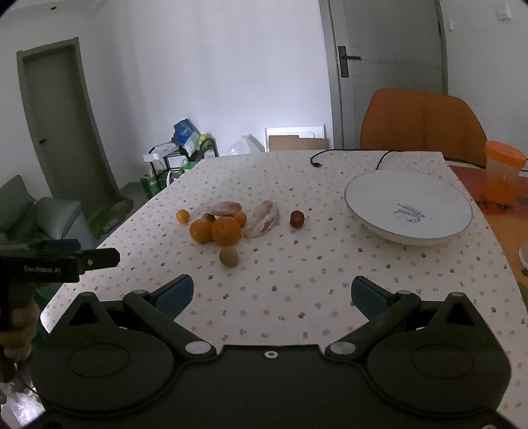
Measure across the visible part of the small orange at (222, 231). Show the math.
Actual size ≈ 4.3 cm
Endpoints: (211, 231), (241, 231)
Size in pixels = 241 - 211 = 30 px
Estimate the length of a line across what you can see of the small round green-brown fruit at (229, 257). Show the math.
Actual size ≈ 2.6 cm
Endpoints: (229, 247), (229, 267)
Size in pixels = 267 - 247 = 20 px
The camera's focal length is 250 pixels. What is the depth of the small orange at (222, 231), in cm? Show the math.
Distance = focal length * actual size / size in pixels = 250 * 4.3 / 30 = 35.8 cm
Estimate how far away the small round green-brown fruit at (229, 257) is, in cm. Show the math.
Distance = focal length * actual size / size in pixels = 250 * 2.6 / 20 = 32.5 cm
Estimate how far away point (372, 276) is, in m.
0.266
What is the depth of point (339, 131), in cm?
167.3
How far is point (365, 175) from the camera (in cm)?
39.7
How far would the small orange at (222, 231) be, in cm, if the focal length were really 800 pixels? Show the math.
Distance = focal length * actual size / size in pixels = 800 * 4.3 / 30 = 114.7 cm
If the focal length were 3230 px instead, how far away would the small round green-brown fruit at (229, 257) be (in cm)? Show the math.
Distance = focal length * actual size / size in pixels = 3230 * 2.6 / 20 = 419.9 cm
